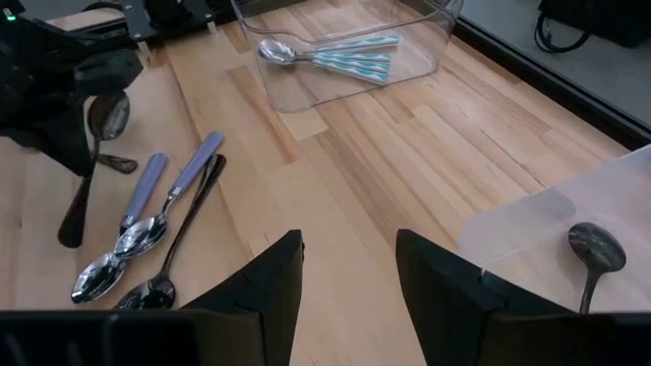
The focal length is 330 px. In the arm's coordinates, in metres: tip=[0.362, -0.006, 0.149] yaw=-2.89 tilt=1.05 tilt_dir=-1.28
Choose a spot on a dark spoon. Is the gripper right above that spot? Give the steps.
Dark spoon: at (597, 248)
Spot straight below the gripper: (352, 355)
Gap right in the picture ≈ 0.199 m
Gap up in the picture ≈ 0.073 m
Picture right, in the arm's axes = (cos(yaw), sin(yaw)) = (cos(-2.89), sin(-2.89)) = (-0.969, -0.249)
Picture up, in the arm's axes = (-sin(yaw), cos(yaw)) = (0.249, -0.969)
Move = gap right × picture right + gap up × picture up = 0.199 × (-0.969, -0.249) + 0.073 × (0.249, -0.969) = (-0.175, -0.120) m
New position = tip + move = (0.362, -0.006) + (-0.175, -0.120) = (0.187, -0.126) m
Length of the move = √((-0.175)² + (-0.120)²) = 0.212 m
Lined up (within 0.02 m)? 0.212 ≥ 0.02, so no
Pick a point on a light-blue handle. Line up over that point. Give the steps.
Light-blue handle: at (380, 41)
Spot straight below the gripper: (352, 355)
Gap right in the picture ≈ 0.062 m
Gap up in the picture ≈ 0.400 m
Picture right, in the arm's axes = (cos(yaw), sin(yaw)) = (cos(-2.89), sin(-2.89)) = (-0.969, -0.249)
Picture up, in the arm's axes = (-sin(yaw), cos(yaw)) = (0.249, -0.969)
Move = gap right × picture right + gap up × picture up = 0.062 × (-0.969, -0.249) + 0.400 × (0.249, -0.969) = (0.040, -0.403) m
New position = tip + move = (0.362, -0.006) + (0.040, -0.403) = (0.402, -0.409) m
Length of the move = √(0.040² + (-0.403)²) = 0.405 m
Lined up before moving (within 0.02 m)? 0.405 ≥ 0.02, so no
